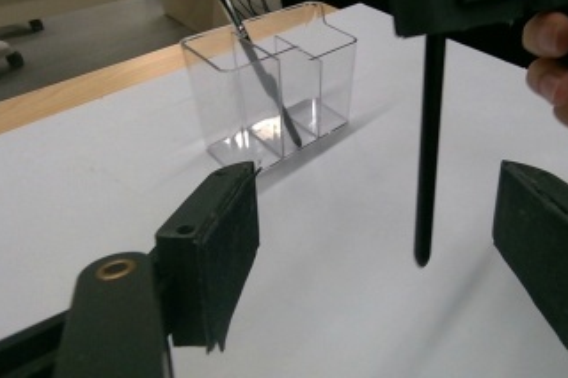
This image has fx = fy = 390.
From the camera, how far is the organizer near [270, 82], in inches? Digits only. 10.8
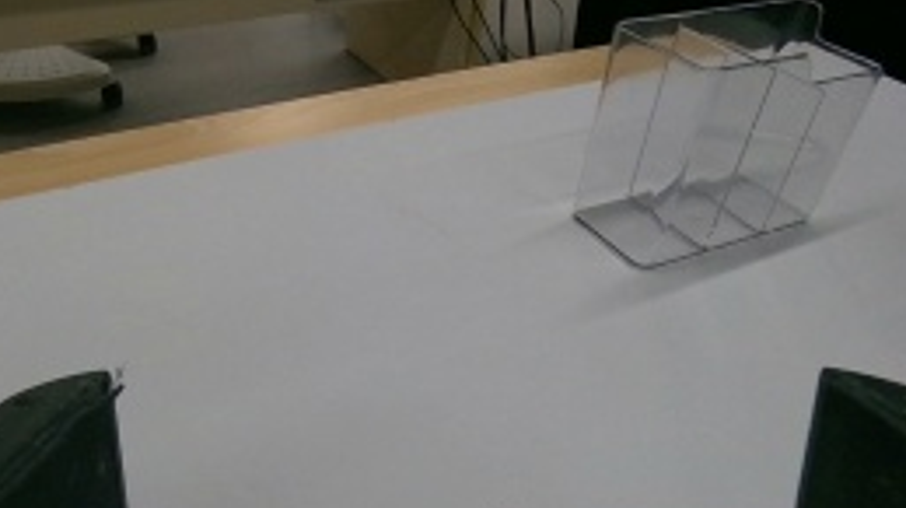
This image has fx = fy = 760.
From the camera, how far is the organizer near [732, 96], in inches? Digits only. 12.7
